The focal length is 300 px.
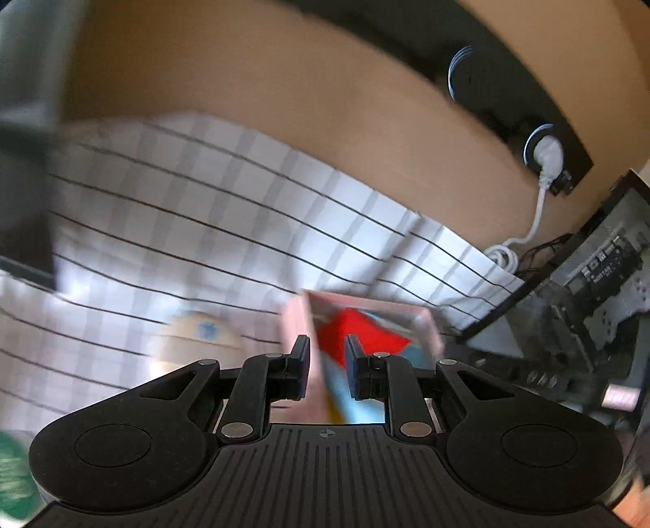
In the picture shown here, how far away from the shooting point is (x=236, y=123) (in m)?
0.256

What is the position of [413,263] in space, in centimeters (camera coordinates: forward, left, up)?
(41.2, -12.2, 0.7)

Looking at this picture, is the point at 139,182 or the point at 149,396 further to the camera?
the point at 139,182

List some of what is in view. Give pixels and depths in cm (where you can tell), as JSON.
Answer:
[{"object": "red packet", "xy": [358, 333]}, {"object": "round beige cushion", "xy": [199, 337], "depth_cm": 26.3}, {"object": "box", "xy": [431, 325], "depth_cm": 40.4}]

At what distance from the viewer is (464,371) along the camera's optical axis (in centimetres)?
8.3

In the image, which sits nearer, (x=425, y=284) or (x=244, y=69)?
(x=244, y=69)

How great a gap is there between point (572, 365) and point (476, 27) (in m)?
0.416

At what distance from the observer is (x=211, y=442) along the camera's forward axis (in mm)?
55

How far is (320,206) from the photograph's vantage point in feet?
1.052

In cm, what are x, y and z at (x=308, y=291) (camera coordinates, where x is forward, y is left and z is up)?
(32.9, 1.8, -2.5)

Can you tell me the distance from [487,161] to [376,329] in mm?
238

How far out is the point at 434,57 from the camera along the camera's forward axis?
20.8 centimetres

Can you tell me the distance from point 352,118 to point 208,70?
0.143 m

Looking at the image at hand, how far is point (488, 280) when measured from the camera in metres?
0.405

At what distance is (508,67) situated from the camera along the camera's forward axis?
208 mm

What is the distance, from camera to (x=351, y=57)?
22.0cm

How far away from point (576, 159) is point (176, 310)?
0.522m

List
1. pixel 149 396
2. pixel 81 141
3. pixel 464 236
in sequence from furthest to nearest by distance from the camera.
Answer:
pixel 464 236 → pixel 81 141 → pixel 149 396
